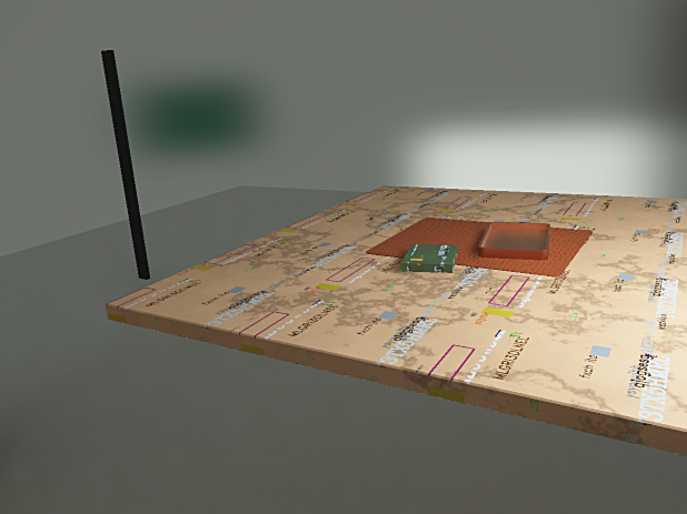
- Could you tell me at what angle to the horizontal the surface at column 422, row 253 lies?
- Approx. 0 degrees
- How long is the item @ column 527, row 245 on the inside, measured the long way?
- Approx. 18 centimetres
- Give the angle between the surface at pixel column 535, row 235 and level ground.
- Approx. 0 degrees
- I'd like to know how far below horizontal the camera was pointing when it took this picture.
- Approx. 17 degrees
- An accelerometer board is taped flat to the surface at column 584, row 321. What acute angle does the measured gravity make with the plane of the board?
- Approx. 90 degrees
